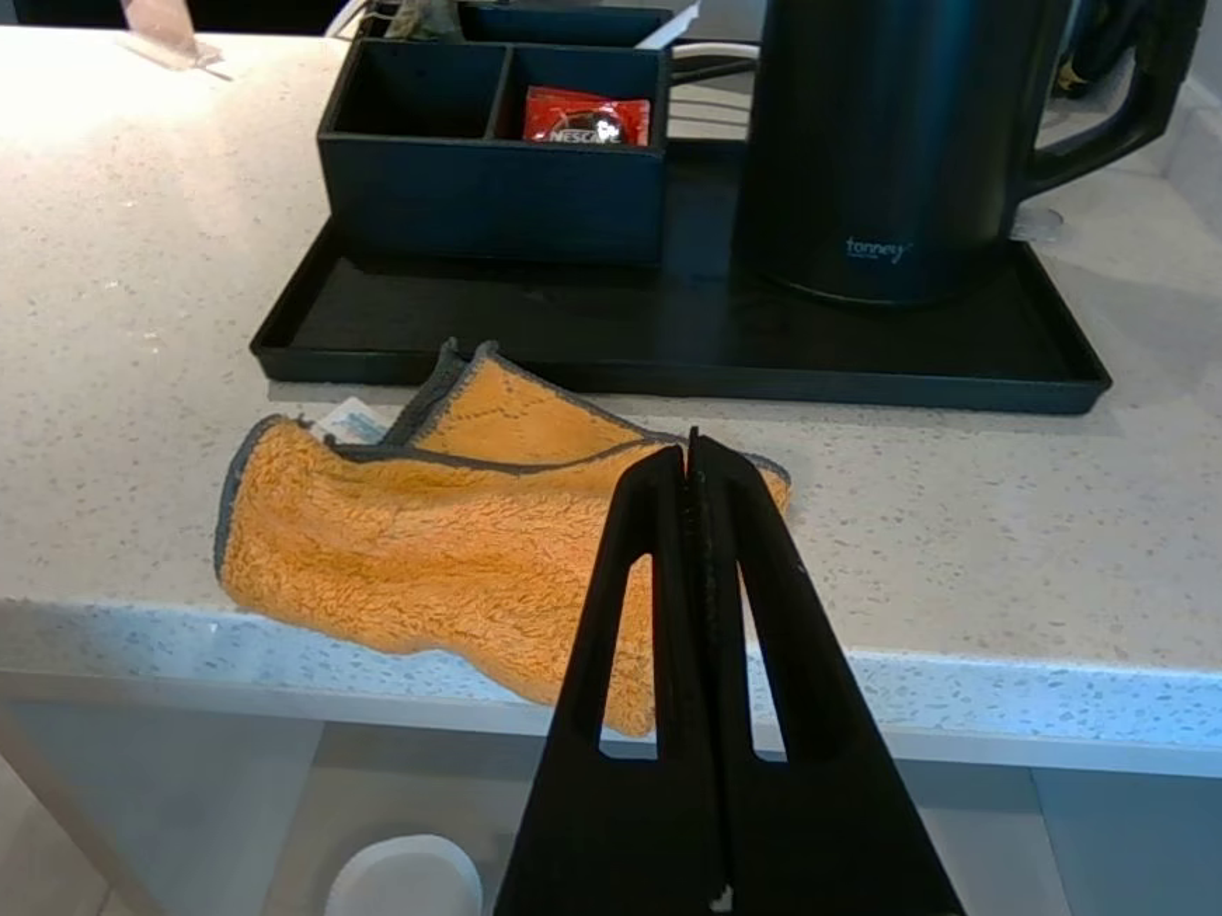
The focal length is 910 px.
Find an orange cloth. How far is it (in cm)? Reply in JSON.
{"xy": [414, 544], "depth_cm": 27.6}
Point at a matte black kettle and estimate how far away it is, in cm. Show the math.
Location: (894, 170)
Edge pixels: (748, 152), (1130, 152)
Apparent size = 1130 - 748 = 382 px
Real size ≈ 17.5 cm
Distance = focal length × real size / apparent size = 910 × 17.5 / 382 = 41.7 cm
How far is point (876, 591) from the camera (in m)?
0.310
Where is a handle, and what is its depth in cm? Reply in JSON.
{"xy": [1131, 131], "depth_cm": 41.1}
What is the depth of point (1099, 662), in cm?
29.1
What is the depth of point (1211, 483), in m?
0.354
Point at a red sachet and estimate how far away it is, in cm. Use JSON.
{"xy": [570, 117], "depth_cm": 46.2}
